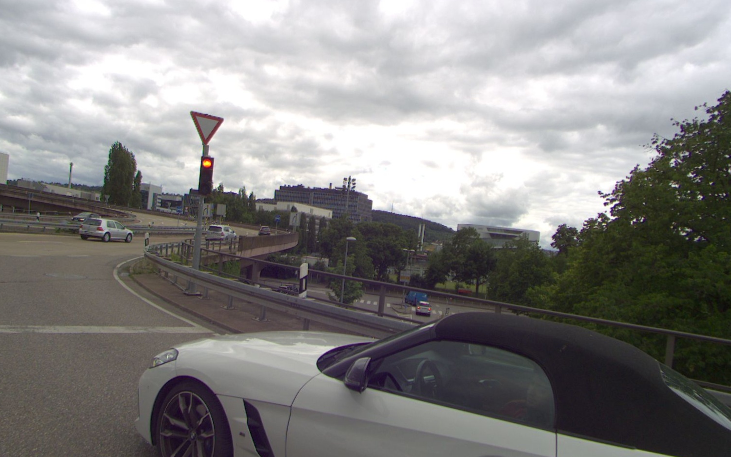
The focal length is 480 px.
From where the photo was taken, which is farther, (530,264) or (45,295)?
(530,264)

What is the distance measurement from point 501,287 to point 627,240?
157 ft

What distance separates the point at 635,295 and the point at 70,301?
1755 cm

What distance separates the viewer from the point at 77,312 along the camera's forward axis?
25.7 ft

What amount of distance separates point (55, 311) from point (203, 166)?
4.87 meters

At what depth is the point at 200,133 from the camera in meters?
11.7

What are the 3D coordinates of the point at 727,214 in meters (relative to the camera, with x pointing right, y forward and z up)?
(11.88, 16.79, 0.41)

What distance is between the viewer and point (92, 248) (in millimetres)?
24963

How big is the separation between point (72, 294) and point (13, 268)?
15.1 feet

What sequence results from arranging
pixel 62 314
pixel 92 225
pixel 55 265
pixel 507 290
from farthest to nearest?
pixel 507 290
pixel 92 225
pixel 55 265
pixel 62 314

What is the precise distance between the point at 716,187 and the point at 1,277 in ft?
73.1

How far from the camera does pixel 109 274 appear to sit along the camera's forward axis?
1457 centimetres

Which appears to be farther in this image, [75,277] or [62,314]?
[75,277]

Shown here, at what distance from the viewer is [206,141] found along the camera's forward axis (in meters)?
11.8

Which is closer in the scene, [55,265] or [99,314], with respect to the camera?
[99,314]

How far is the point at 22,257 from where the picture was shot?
16.0 metres

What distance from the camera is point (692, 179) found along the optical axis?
50.4 ft

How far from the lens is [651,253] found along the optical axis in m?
14.6

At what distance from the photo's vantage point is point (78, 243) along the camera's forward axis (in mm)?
26842

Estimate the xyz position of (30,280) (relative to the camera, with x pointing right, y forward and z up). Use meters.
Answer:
(-7.86, 10.71, -1.17)

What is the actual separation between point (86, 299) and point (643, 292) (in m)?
16.8

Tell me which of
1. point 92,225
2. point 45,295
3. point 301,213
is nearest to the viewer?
point 45,295

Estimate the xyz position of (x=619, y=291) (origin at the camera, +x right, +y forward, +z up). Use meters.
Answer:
(9.47, 18.66, -2.32)
